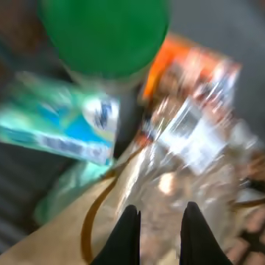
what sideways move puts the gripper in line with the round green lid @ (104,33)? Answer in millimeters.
26 millimeters left.
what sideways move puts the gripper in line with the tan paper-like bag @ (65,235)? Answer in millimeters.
56 millimeters left.
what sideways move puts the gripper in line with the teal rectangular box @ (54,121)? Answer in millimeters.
67 millimeters left.
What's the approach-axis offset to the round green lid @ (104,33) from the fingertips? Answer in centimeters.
6.9 centimeters.
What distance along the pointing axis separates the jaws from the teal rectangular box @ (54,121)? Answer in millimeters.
77 millimeters.
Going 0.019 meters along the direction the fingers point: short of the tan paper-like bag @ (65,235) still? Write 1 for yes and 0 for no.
1
